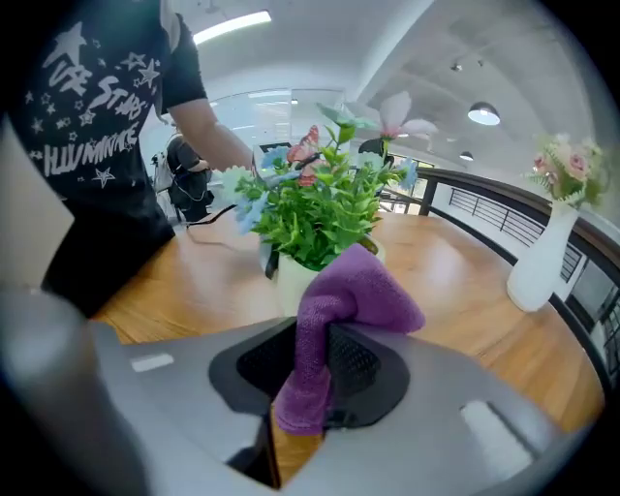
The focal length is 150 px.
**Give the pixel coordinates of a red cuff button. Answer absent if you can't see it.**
absent

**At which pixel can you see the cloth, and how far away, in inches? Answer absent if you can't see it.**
<344, 300>, 3.9in

